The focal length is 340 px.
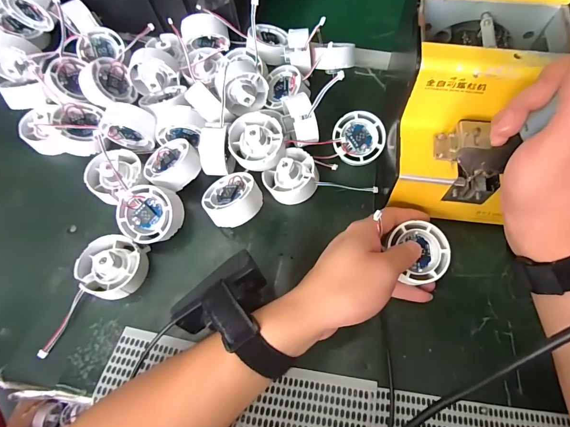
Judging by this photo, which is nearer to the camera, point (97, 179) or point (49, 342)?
point (49, 342)

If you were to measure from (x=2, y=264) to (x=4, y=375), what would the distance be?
10.7 centimetres

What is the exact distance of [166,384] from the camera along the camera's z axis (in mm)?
244

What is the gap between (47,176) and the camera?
1.307 ft

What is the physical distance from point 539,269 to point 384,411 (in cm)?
16.2

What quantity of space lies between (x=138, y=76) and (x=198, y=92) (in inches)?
3.72

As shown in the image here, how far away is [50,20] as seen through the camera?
44.3 centimetres

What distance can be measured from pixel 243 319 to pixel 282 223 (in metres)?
0.134

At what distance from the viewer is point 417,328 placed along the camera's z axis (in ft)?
0.973

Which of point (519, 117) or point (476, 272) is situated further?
point (476, 272)

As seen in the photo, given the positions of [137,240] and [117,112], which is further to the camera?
[117,112]

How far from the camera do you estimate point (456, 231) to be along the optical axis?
327mm

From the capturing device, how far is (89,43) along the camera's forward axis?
16.92 inches

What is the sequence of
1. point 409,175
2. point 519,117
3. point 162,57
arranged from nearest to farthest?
point 519,117 < point 409,175 < point 162,57

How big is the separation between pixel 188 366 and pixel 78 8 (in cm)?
43.4

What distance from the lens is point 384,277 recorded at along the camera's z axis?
24.3 cm

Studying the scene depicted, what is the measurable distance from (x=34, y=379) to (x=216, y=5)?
41.6cm

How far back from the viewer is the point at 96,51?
1.406ft

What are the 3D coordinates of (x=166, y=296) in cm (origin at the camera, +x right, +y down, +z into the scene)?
(-11.0, 7.9, 33.9)

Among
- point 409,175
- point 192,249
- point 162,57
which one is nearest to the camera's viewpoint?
point 409,175

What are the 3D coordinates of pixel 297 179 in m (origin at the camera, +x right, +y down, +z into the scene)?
(0.014, -0.034, 0.345)

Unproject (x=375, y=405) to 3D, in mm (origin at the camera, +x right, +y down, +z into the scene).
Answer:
(74, 155, 275)

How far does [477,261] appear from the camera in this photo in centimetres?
31.6
